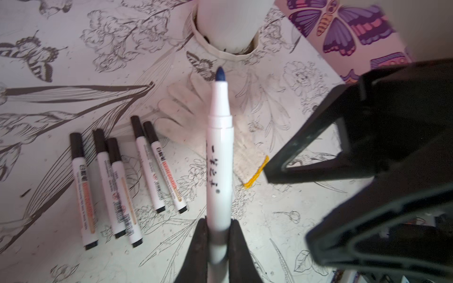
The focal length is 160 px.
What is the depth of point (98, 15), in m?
0.295
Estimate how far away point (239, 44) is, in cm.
33.5
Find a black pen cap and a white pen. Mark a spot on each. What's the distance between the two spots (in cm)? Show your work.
Black pen cap: at (76, 140), depth ≈ 21.1 cm
White pen: at (220, 130), depth ≈ 7.2 cm
Offset across the image ≈ 19.0 cm
Depth offset = 21.1 - 7.2 = 13.9 cm
Total distance = sqrt(offset across the image^2 + depth offset^2) = sqrt(19.0^2 + 13.9^2) = 23.5 cm
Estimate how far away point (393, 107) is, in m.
0.089
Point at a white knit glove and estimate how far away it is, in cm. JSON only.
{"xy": [186, 125], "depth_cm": 27.3}
